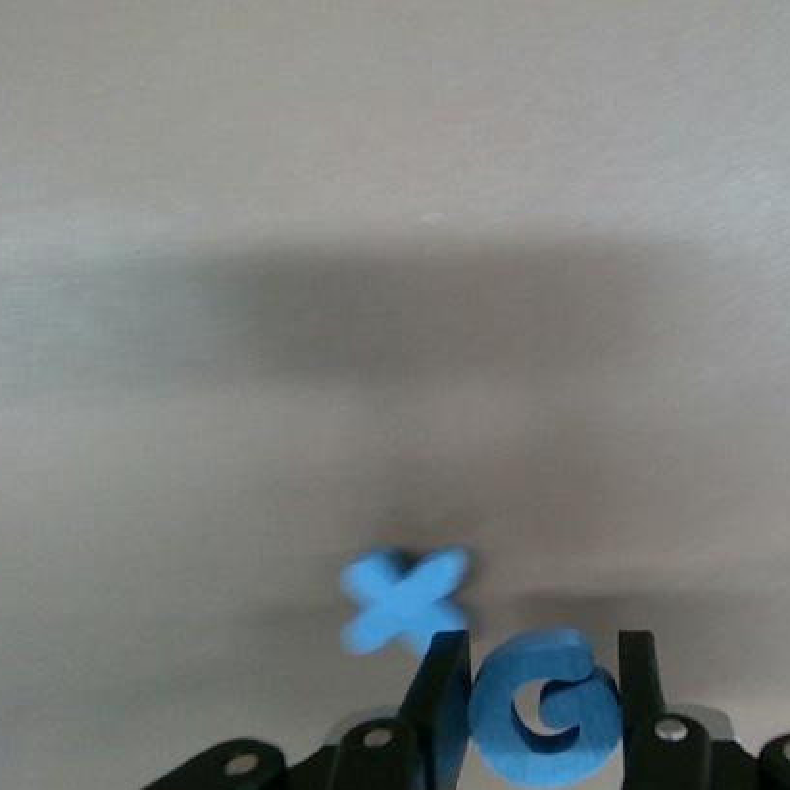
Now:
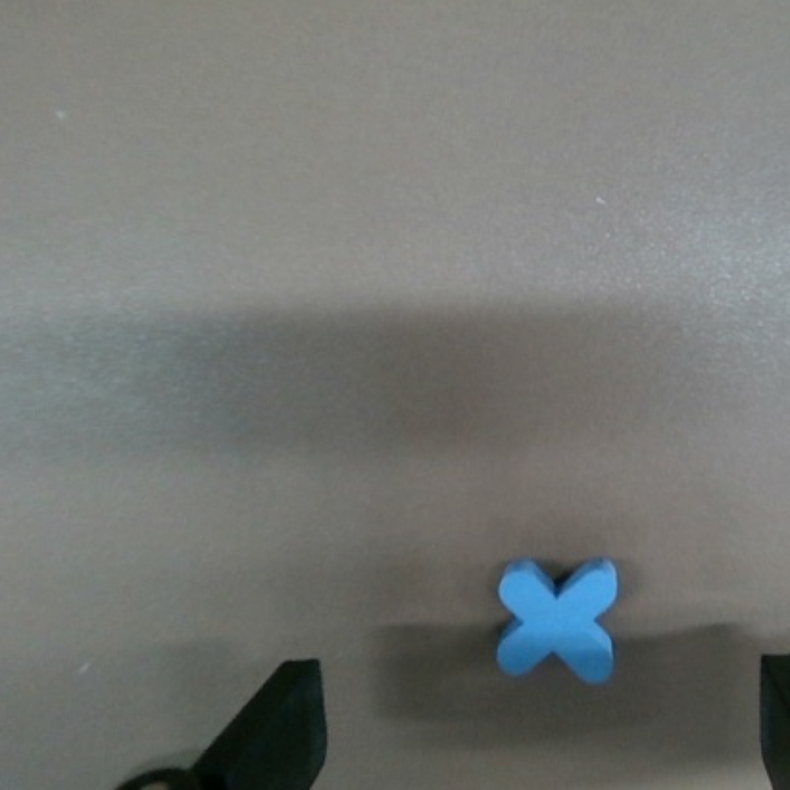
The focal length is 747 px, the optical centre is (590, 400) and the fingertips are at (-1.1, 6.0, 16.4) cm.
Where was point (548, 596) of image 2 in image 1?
[392, 582]
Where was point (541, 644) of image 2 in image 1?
[383, 628]
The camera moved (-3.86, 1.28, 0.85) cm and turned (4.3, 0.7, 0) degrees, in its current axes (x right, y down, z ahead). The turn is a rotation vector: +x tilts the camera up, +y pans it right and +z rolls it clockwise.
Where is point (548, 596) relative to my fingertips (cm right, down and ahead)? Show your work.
In image 1: (392, 582)
Lens distortion: small
Without the rotation = (392, 582) rotated by (-4.3, -0.7, 0) degrees = (378, 643)
Disparity in x = 378 - 548 = -170 px
Pixels from centre = 378 - 590 = -212 px
Depth = (focal length × move right - pixels from centre × move ahead) / disparity = (747 × (-3.86) - (-212) × 0.85) / (-170) = (-2883.42 - (-180.2)) / (-170) = -2703.22 / (-170) = 15.9 cm
Right of the camera = (x - centre x) × depth / focal length = (548 - 590) × 15.9 / 747 = -0.9 cm
Down from the camera = (y - centre y) × depth / focal length = (596 - 400) × 15.9 / 747 = 4.2 cm
From the fingertips = (right, down, depth) - fingertips = (-0.9, 4.2, 15.9) - (-1.1, 6.0, 16.4) = (0.2, -1.8, -0.5) cm
If I closed now, would that point be between the fingertips? no
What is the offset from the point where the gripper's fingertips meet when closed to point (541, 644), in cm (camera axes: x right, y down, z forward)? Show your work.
In image 1: (383, 628)
Lens distortion: small
Without the rotation = (383, 628) rotated by (-4.3, -0.7, 0) degrees = (368, 692)
Disparity in x = 368 - 541 = -173 px
Pixels from centre = 368 - 590 = -222 px
Depth = (focal length × move right - pixels from centre × move ahead) / disparity = (747 × (-3.86) - (-222) × 0.85) / (-173) = (-2883.42 - (-188.7)) / (-173) = -2694.72 / (-173) = 15.6 cm
Right of the camera = (x - centre x) × depth / focal length = (541 - 590) × 15.6 / 747 = -1.0 cm
Down from the camera = (y - centre y) × depth / focal length = (644 - 400) × 15.6 / 747 = 5.1 cm
From the fingertips = (right, down, depth) - fingertips = (-1.0, 5.1, 15.6) - (-1.1, 6.0, 16.4) = (0.1, -0.9, -0.8) cm
If I closed now, would that point be between the fingertips? yes
